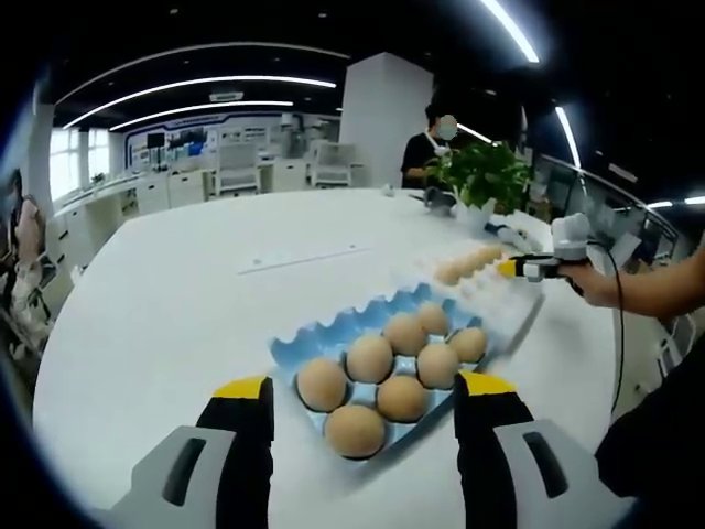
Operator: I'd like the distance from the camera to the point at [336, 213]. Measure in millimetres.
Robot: 704 millimetres from the camera.
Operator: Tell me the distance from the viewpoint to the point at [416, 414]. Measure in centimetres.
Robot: The depth is 15.3 centimetres.
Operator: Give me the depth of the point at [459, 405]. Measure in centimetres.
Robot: The point at [459, 405] sits about 8.4 centimetres away.
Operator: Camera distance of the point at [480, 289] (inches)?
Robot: Depth: 13.6 inches.
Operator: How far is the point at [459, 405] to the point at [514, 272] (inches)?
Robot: Looks like 14.5 inches.
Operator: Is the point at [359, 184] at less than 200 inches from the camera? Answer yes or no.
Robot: yes
